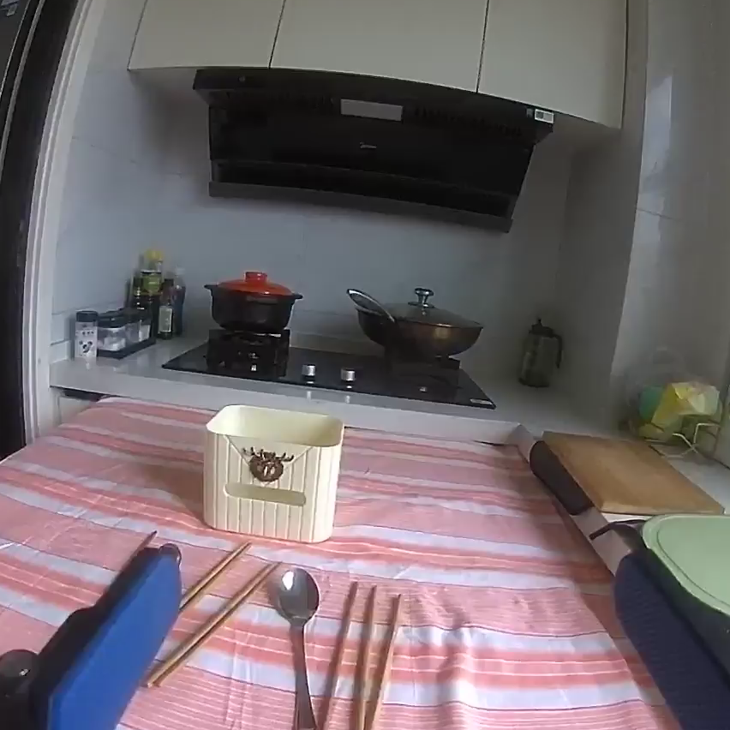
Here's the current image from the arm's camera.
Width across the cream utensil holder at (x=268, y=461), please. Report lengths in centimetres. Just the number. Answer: 16
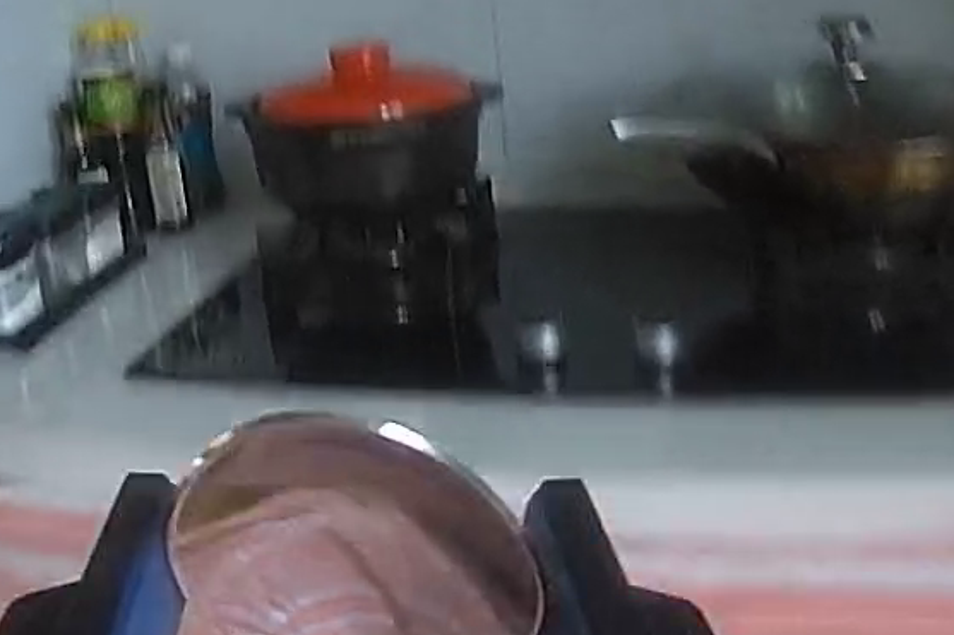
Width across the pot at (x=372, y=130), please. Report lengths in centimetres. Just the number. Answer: 20
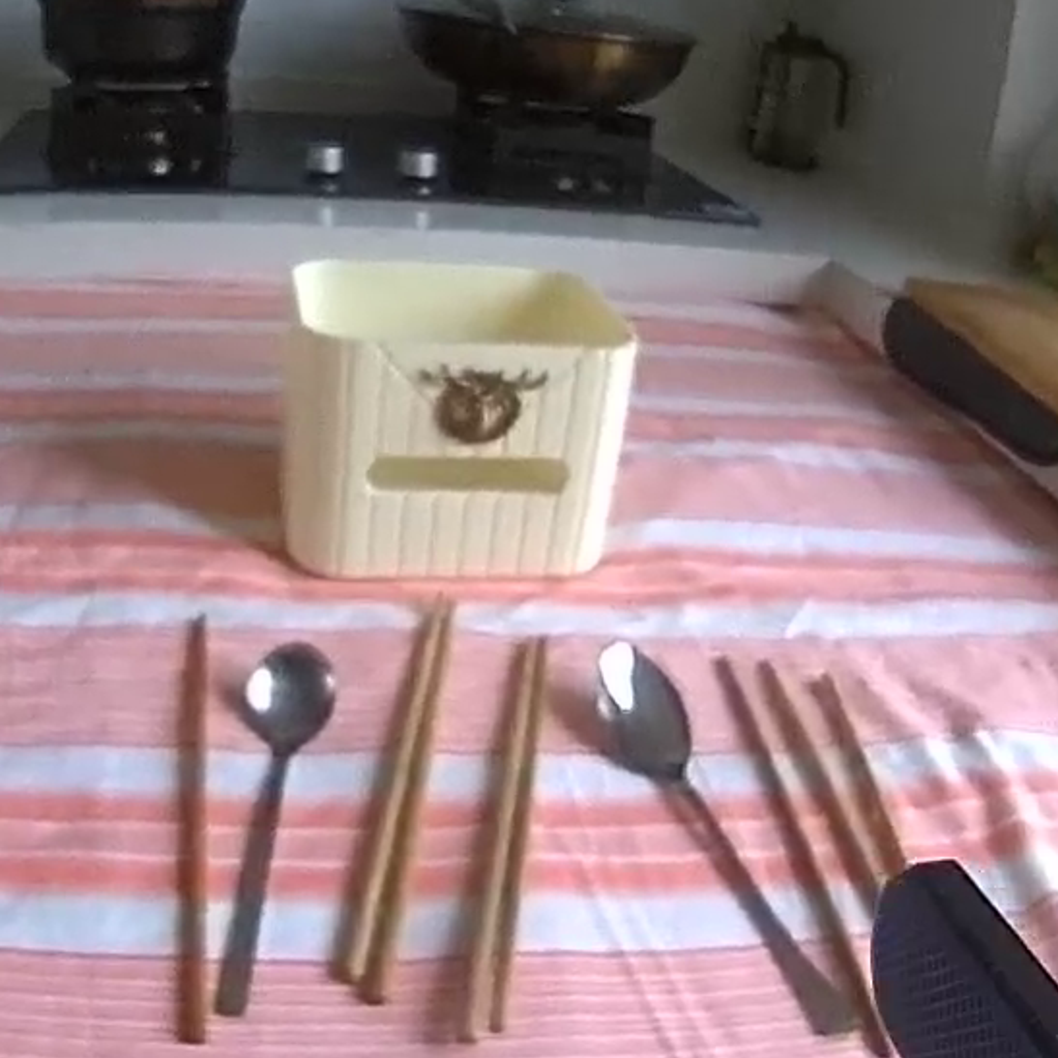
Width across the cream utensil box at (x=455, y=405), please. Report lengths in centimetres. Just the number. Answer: 16
